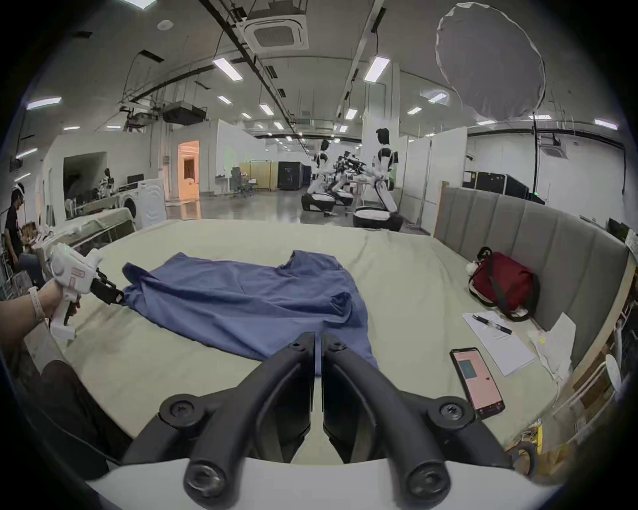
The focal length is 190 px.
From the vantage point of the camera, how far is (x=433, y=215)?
106.70 inches

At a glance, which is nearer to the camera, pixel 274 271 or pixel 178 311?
pixel 178 311

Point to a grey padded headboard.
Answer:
(538, 237)

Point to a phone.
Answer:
(478, 380)

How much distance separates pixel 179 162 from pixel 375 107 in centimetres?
745.6

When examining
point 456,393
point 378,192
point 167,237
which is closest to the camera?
point 456,393

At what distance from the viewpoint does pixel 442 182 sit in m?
0.99

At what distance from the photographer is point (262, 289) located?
1.466 feet

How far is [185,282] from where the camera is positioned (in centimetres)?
43.1

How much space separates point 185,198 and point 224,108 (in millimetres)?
4450

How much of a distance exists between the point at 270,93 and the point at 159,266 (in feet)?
21.39

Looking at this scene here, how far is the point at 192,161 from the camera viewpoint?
580.0 centimetres

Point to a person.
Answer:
(13, 228)

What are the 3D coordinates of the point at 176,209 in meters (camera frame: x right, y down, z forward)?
(-3.856, -1.247, 4.074)

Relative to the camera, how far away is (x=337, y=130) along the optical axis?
7056mm

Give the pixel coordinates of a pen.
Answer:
(492, 324)

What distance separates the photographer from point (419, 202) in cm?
311.7

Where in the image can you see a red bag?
[504, 285]

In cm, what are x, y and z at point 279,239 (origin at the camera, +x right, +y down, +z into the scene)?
(-17.6, -6.9, 83.3)

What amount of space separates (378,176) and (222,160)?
6.36 m

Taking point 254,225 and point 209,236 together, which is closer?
point 209,236

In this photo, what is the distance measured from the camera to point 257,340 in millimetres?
295
